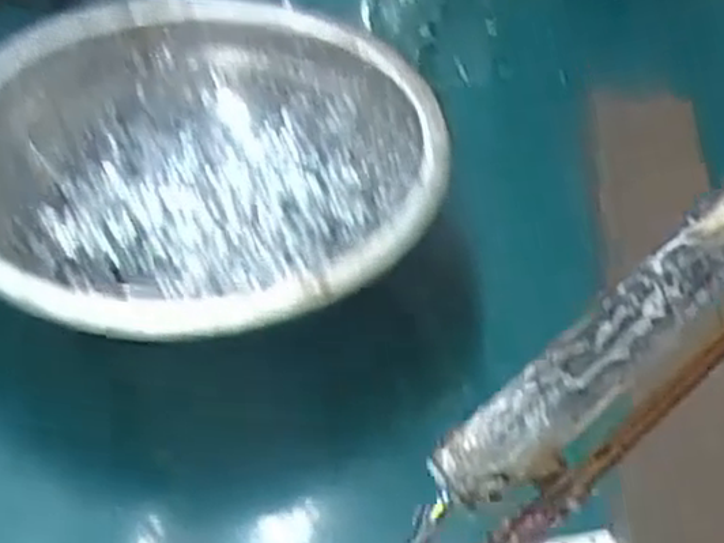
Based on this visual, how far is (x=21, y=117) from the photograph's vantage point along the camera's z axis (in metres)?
0.285

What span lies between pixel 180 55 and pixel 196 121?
0.020 metres

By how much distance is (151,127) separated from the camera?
0.311 meters

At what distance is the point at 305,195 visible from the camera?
292 millimetres

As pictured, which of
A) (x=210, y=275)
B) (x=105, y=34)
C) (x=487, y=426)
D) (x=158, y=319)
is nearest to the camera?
(x=487, y=426)

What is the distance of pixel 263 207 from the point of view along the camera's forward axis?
28.3 cm

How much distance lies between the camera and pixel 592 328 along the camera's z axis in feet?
0.524

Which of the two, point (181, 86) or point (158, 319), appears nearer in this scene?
point (158, 319)

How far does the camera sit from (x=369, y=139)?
0.978 feet

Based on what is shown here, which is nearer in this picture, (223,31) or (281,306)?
(281,306)

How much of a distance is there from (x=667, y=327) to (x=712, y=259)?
1.3 centimetres

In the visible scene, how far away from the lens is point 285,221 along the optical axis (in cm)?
28.3

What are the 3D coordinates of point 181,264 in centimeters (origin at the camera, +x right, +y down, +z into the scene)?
(-4.5, -0.2, 26.2)

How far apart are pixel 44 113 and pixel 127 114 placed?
25 millimetres

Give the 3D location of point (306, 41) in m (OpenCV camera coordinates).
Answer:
(-0.016, -0.068, 0.306)

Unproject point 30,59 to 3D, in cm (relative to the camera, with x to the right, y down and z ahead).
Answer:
(-9.1, -5.8, 28.8)

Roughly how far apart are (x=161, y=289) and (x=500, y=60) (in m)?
0.164

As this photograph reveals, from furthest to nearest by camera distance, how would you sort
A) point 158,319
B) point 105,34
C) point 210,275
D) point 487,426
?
point 105,34 → point 210,275 → point 158,319 → point 487,426

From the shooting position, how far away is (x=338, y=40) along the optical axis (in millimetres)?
302

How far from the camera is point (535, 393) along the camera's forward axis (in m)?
0.159

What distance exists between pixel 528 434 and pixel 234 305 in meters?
0.087

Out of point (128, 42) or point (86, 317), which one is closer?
point (86, 317)

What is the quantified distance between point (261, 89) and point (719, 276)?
187mm
